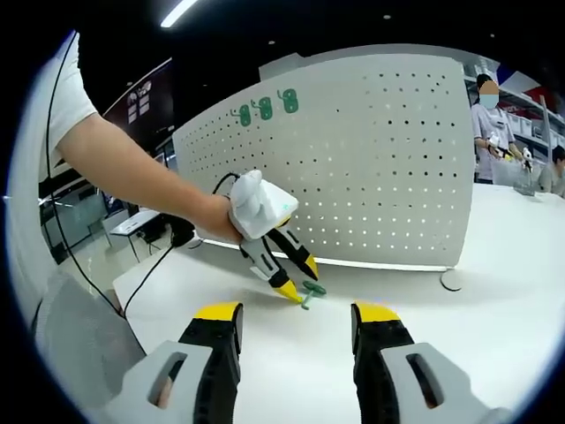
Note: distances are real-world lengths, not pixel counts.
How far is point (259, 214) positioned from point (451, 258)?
33.8cm

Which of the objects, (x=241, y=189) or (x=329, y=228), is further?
(x=329, y=228)

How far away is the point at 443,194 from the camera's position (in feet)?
0.723

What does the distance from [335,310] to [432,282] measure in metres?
0.182

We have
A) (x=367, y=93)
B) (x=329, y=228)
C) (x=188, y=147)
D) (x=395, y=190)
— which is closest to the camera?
(x=367, y=93)

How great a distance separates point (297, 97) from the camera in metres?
0.266

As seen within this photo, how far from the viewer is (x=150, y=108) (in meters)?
0.507

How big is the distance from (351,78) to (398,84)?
0.238ft

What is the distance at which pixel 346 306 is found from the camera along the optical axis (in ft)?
0.843

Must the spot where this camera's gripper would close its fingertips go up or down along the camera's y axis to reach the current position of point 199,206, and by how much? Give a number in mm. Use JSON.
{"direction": "up", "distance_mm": 71}

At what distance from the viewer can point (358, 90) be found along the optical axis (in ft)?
0.724

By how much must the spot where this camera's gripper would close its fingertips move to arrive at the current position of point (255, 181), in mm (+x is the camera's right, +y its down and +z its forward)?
(-53, -96, 78)

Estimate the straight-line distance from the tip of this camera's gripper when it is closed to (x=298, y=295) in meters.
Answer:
0.188

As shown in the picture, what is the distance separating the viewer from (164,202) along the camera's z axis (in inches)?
8.46

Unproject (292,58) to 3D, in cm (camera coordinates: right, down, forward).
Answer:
(-0.5, -243.0, 209.8)

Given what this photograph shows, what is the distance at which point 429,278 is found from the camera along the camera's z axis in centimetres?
25.6

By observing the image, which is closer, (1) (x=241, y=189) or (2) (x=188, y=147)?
(1) (x=241, y=189)

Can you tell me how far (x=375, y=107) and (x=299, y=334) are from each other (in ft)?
1.126

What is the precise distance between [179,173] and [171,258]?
0.269m

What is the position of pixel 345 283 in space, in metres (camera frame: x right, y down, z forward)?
(0.092, 0.116, 0.304)

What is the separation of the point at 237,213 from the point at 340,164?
17.5 cm

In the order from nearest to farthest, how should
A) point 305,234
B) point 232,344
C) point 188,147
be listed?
1. point 232,344
2. point 305,234
3. point 188,147

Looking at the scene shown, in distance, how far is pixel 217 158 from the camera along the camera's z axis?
40.0 centimetres

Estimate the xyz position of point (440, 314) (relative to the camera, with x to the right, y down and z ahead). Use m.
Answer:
(0.214, 0.142, 0.181)

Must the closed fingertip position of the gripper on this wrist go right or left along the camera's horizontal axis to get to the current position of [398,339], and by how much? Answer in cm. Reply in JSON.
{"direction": "right", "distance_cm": 3.2}

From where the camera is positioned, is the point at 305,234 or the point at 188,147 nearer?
the point at 305,234

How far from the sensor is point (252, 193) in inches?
8.00
